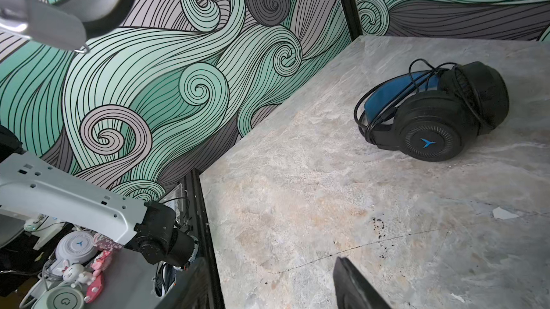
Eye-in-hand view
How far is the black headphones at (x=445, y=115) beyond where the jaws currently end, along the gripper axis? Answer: 19.8 centimetres
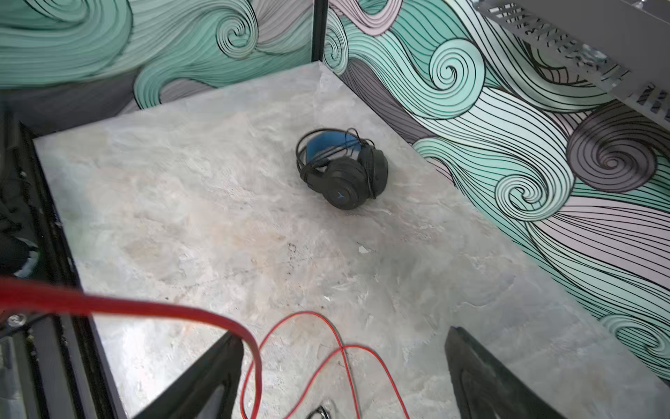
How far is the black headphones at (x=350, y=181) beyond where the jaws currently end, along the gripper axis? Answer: 35.2 centimetres
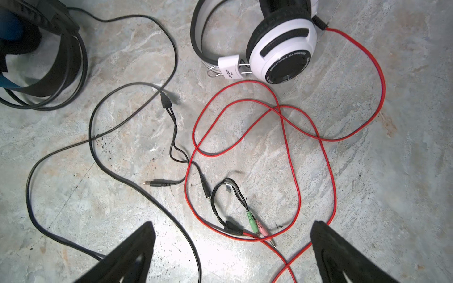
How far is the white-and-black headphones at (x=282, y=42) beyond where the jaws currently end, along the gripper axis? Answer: 16.8 centimetres
